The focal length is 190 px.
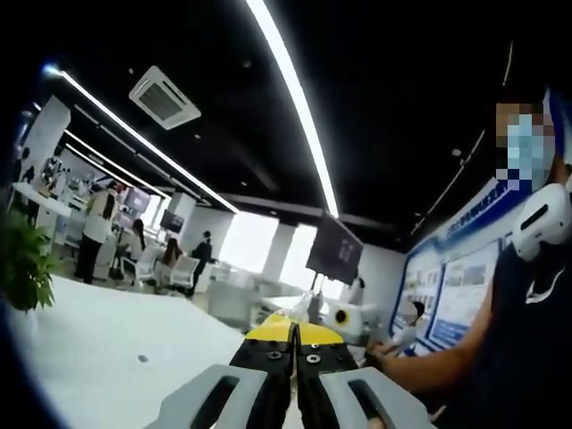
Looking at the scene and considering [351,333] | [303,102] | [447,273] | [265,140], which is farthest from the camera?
[265,140]

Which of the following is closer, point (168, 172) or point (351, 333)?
point (351, 333)

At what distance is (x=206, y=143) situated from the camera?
268.0cm

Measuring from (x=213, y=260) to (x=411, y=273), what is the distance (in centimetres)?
459.3

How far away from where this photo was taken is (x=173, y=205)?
5.20m

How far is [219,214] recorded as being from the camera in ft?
19.06

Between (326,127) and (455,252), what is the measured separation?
2242mm

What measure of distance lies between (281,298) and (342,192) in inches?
84.01

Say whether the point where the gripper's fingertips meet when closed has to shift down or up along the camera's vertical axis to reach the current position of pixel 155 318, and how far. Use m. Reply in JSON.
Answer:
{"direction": "down", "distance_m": 0.366}

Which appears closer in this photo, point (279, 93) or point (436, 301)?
point (279, 93)

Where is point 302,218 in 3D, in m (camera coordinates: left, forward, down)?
(-0.181, 5.129, -0.418)

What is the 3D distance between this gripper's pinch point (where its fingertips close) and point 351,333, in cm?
17.8

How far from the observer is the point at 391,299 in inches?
152.30

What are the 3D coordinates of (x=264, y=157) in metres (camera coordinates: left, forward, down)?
(0.526, 2.931, -1.263)

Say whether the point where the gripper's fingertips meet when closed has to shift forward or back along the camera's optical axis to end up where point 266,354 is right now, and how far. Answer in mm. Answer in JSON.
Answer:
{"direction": "back", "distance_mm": 59}

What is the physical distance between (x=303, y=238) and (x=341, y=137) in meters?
3.43

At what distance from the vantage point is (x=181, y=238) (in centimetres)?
564.2

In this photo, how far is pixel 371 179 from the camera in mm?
2679

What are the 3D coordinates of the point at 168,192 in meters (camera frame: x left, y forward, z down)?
(4.450, 5.412, -1.447)

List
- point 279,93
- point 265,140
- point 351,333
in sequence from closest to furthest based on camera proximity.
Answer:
point 351,333
point 279,93
point 265,140

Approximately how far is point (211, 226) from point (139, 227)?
368.2 cm

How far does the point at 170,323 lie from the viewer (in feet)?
2.32

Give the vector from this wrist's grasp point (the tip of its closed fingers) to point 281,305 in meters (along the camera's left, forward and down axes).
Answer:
(0.182, 2.275, 0.899)

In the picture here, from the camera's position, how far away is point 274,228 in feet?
17.81

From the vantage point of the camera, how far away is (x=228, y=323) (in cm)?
148.2

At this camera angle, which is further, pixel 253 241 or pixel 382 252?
pixel 253 241

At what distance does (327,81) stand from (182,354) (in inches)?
84.66
